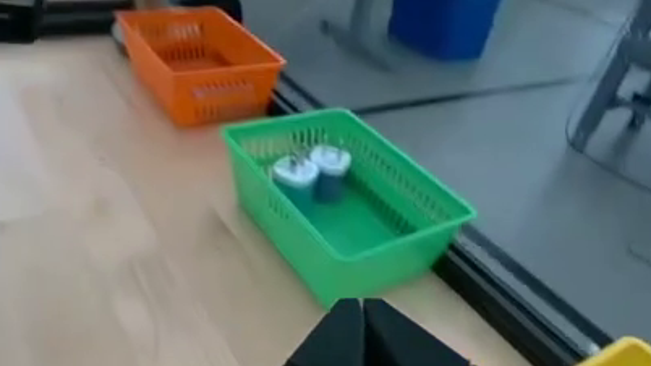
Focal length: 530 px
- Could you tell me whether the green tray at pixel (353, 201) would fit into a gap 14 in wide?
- Yes
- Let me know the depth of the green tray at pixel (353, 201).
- I'd estimate 41.5 cm.
